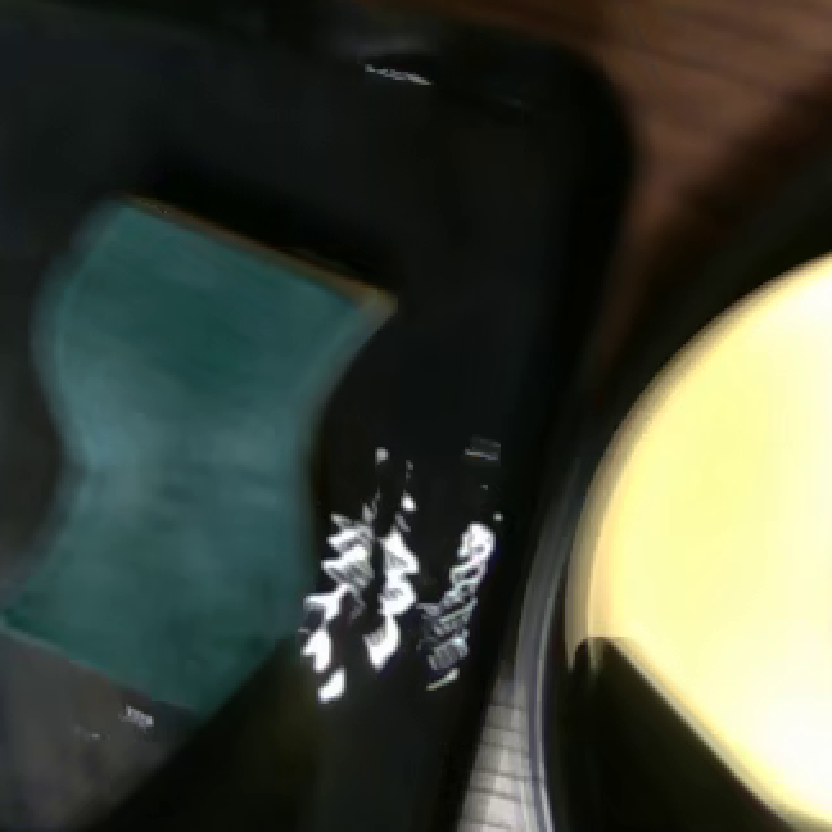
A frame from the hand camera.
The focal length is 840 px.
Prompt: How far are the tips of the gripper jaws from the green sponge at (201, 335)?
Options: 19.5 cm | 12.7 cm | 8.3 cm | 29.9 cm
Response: 12.7 cm

